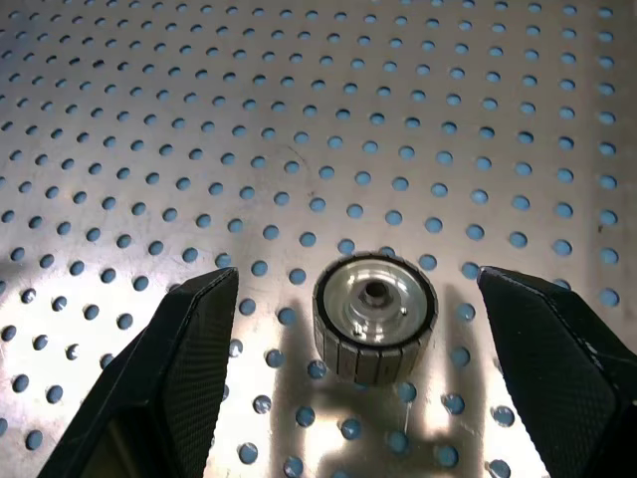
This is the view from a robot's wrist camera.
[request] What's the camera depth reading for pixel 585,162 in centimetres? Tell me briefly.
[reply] In this image, the depth of pixel 585,162 is roughly 15.7 centimeters.
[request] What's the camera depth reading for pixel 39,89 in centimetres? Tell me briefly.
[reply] In this image, the depth of pixel 39,89 is roughly 21.2 centimeters.
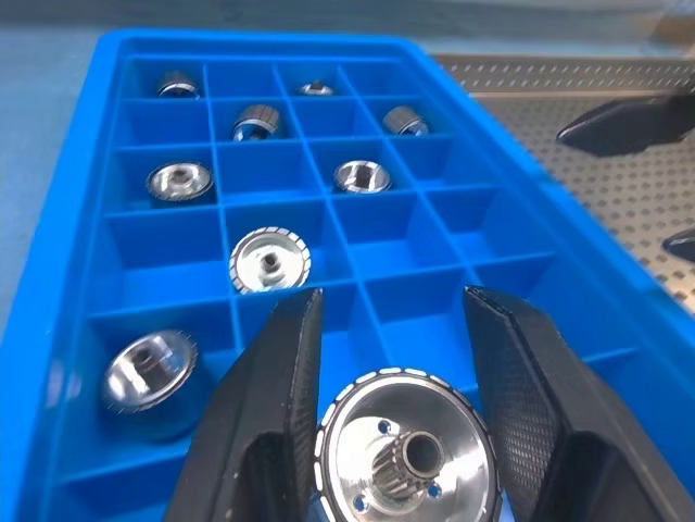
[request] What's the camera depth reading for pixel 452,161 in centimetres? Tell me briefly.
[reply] In this image, the depth of pixel 452,161 is roughly 29.3 centimeters.
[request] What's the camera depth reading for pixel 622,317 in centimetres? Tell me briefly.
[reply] In this image, the depth of pixel 622,317 is roughly 18.3 centimeters.
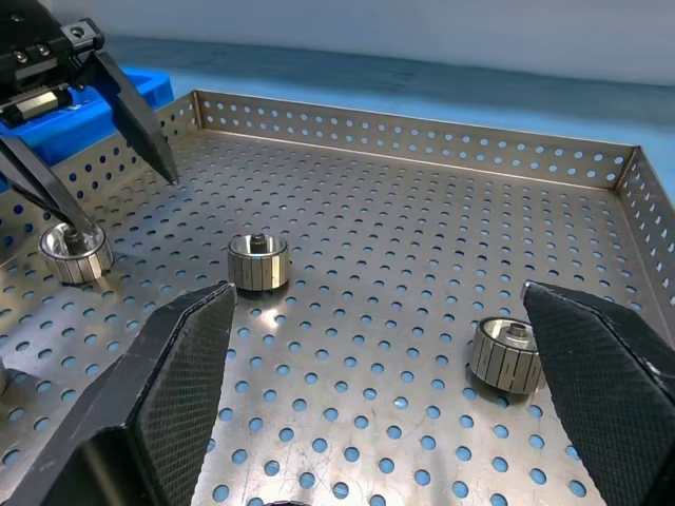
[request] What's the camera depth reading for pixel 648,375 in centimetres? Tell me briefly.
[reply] In this image, the depth of pixel 648,375 is roughly 6.1 centimeters.
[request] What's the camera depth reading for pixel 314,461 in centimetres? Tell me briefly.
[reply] In this image, the depth of pixel 314,461 is roughly 17.2 centimeters.
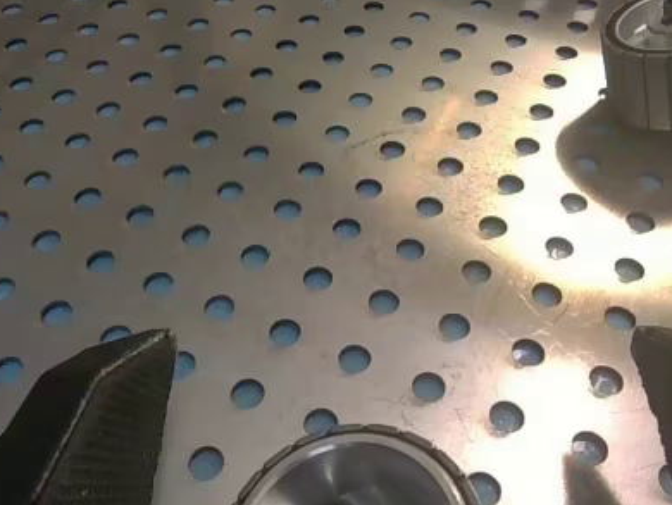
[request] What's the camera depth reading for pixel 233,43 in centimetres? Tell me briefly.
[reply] In this image, the depth of pixel 233,43 is roughly 20.2 centimeters.
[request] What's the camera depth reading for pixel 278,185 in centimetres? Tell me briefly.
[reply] In this image, the depth of pixel 278,185 is roughly 16.3 centimeters.
